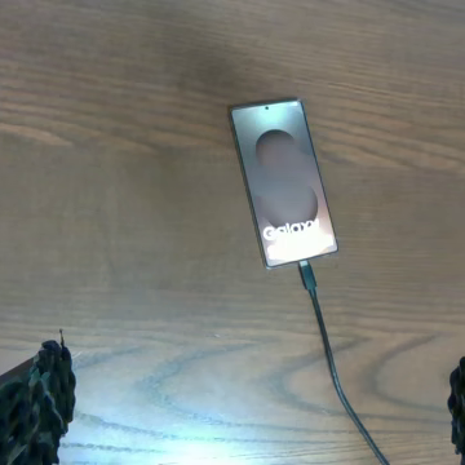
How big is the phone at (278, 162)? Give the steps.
Actual size ≈ 16.1 cm
Edges: (265, 104), (302, 260)
Size in the image = sqrt((302 - 265)^2 + (260 - 104)^2) = 160 px
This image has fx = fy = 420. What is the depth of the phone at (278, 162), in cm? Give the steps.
Depth = focal length * actual size / size in the image = 420 * 16.1 / 160 = 42.3 cm
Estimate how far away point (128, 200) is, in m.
0.39
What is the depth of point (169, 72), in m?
0.42
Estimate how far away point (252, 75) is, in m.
0.44
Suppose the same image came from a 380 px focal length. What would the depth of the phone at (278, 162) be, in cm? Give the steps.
Depth = focal length * actual size / size in the image = 380 * 16.1 / 160 = 38.2 cm
